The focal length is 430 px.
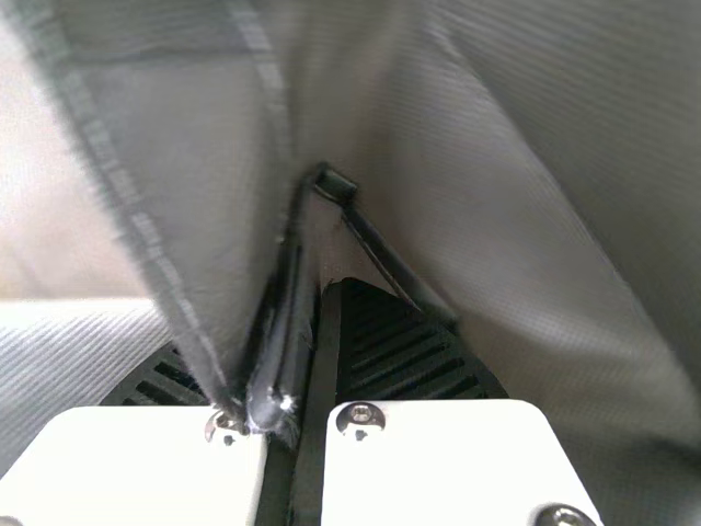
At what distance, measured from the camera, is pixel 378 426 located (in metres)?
0.07

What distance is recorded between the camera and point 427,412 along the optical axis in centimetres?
7.0

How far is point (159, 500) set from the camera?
0.06m
